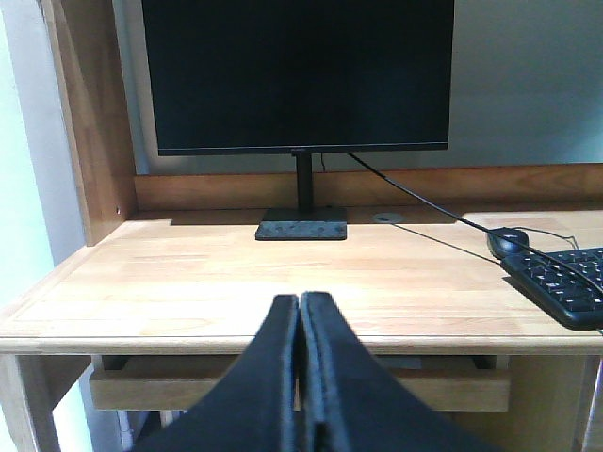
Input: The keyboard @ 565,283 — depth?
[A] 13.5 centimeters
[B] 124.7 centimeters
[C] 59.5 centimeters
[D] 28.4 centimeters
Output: C
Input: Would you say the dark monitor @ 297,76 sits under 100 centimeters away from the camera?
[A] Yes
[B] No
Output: A
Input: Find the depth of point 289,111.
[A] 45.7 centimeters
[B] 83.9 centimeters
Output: B
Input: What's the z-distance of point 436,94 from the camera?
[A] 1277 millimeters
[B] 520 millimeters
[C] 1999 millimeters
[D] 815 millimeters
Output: D
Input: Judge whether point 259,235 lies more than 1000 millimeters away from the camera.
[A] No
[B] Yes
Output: A
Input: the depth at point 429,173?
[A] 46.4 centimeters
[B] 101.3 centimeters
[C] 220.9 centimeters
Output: B
